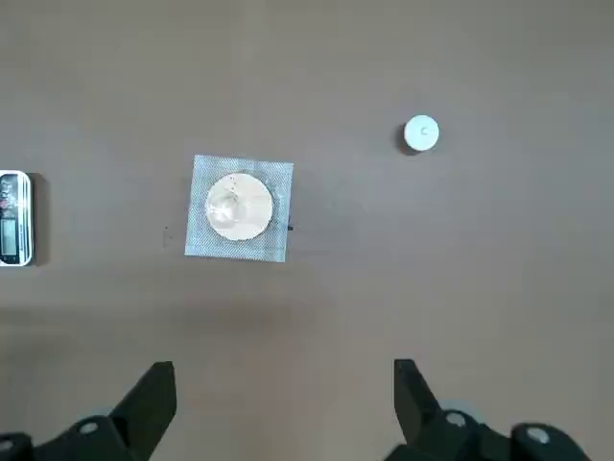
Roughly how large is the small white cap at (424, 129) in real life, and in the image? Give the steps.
True size ≈ 5.3 cm
Endpoints: (409, 145), (434, 120)
Apparent size = √((434 − 409)² + (145 − 120)²) = 35 px
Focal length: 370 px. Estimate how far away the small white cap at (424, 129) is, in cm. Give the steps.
Distance = focal length × true size ÷ apparent size = 370 × 5.3 ÷ 35 = 56.0 cm
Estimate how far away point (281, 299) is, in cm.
60.1
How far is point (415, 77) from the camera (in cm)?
58.9
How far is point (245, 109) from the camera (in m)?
0.591
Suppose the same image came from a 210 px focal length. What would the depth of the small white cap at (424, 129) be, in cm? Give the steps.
Distance = focal length × true size ÷ apparent size = 210 × 5.3 ÷ 35 = 31.8 cm
